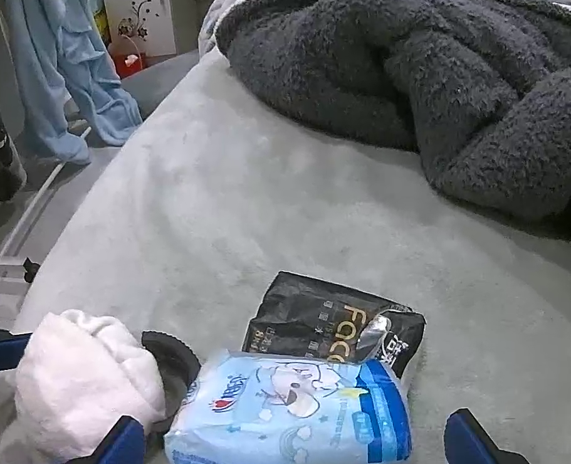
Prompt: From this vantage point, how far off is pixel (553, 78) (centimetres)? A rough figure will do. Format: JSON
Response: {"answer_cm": 21}

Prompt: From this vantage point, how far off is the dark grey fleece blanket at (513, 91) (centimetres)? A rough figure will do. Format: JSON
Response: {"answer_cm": 24}

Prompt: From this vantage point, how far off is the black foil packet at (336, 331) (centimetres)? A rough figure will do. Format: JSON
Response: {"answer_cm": 16}

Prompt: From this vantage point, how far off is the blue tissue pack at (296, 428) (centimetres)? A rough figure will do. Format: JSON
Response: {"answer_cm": 10}

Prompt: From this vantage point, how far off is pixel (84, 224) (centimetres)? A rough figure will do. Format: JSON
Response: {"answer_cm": 26}

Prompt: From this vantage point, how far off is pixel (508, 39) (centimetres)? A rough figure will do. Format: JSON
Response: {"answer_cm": 24}

